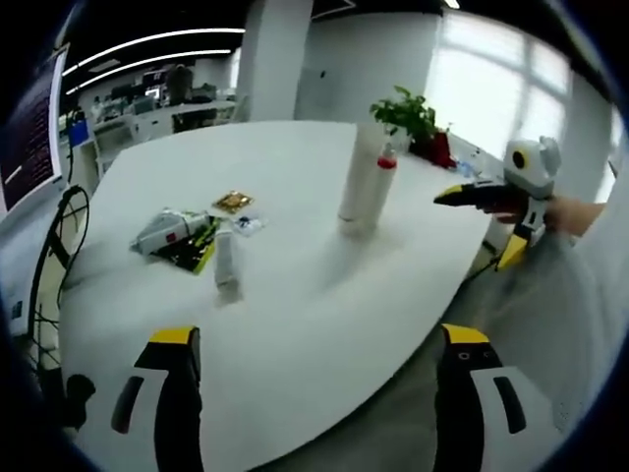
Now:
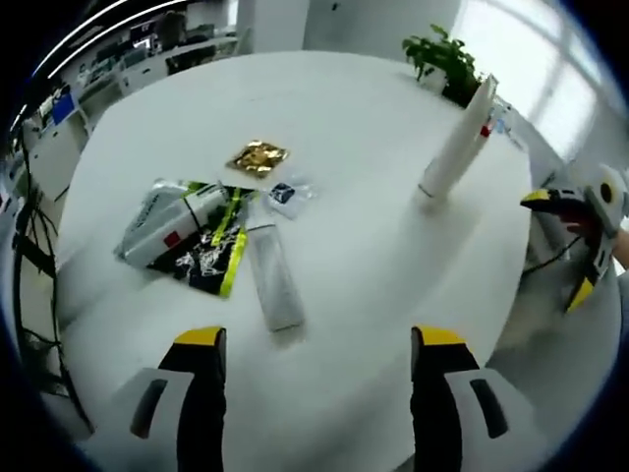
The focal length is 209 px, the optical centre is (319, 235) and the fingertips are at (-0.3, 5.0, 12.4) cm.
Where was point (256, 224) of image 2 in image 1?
[221, 232]
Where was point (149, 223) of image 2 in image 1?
[157, 227]
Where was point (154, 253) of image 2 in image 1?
[158, 244]
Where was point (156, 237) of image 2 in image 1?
[161, 234]
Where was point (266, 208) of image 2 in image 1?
[231, 228]
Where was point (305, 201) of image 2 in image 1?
[258, 227]
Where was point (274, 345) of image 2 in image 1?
[218, 303]
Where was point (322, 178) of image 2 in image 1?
[274, 215]
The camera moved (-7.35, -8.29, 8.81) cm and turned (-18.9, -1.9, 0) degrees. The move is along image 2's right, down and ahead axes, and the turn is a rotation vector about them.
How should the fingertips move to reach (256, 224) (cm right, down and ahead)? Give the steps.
Match in image 1: (221, 232)
Lens distortion: small
With the camera's turn undone = (221, 232) rotated by (18.9, 1.9, 0) degrees = (224, 161)
Shift in y = 161 − 224 = -63 px
Pixels from centre = 161 − 235 = -74 px
Depth = (focal length × move down − pixels from centre × move ahead) / shift = (209 × (-8.29) − (-74) × 8.81) / (-63) = (-1732.61 − (-651.94)) / (-63) = -1080.67 / (-63) = 17.2 cm
Right of the camera = (x − centre x) × depth / focal length = (256 − 319) × 17.2 / 209 = -5.2 cm
Down from the camera = (y − centre y) × depth / focal length = (224 − 235) × 17.2 / 209 = -0.9 cm
Offset = (right, down, depth) − fingertips = (-5.2, -0.9, 17.2) − (-0.3, 5.0, 12.4) = (-4.9, -5.9, 4.8) cm
Between the fingers? no
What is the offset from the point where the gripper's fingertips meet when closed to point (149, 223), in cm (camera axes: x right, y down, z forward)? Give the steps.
Match in image 1: (157, 227)
Lens distortion: significant, but it mostly cancels in the depth
With the camera's turn undone = (157, 227) rotated by (18.9, 1.9, 0) degrees = (157, 156)
Shift in y = 156 − 223 = -67 px
Pixels from centre = 156 − 235 = -79 px
Depth = (focal length × move down − pixels from centre × move ahead) / shift = (209 × (-8.29) − (-79) × 8.81) / (-67) = (-1732.61 − (-695.99)) / (-67) = -1036.62 / (-67) = 15.5 cm
Right of the camera ≈ -16.6 cm
Down from the camera ≈ -1.1 cm
Offset = (right, down, depth) − fingertips = (-16.6, -1.1, 15.5) − (-0.3, 5.0, 12.4) = (-16.3, -6.1, 3.1) cm
Between the fingers? no
